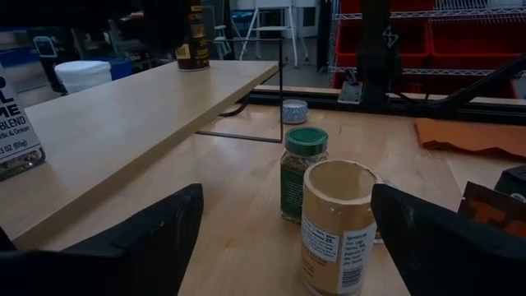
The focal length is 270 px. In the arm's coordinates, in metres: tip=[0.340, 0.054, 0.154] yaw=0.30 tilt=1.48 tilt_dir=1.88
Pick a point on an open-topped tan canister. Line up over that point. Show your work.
Open-topped tan canister: pixel (340, 226)
Going straight down, the gripper lands: below the image
Gap right in the image ~ 0.042 m
Gap up in the image ~ 0.056 m
Image right, in the arm's axes = (cos(yaw), sin(yaw)) = (cos(0.30), sin(0.30)) = (0.955, 0.296)
Image up, in the arm's axes = (-sin(yaw), cos(yaw)) = (-0.296, 0.955)
Move = gap right * image right + gap up * image up = 0.042 * (0.955, 0.296) + 0.056 * (-0.296, 0.955) = (0.024, 0.066) m
Goal = tip + move = (0.340, 0.054) + (0.024, 0.066) = (0.364, 0.120) m
Length of the move = sqrt(0.024**2 + 0.066**2) = 0.070 m
Lined up already (within 0.02 m)? 0.070 >= 0.02, so no
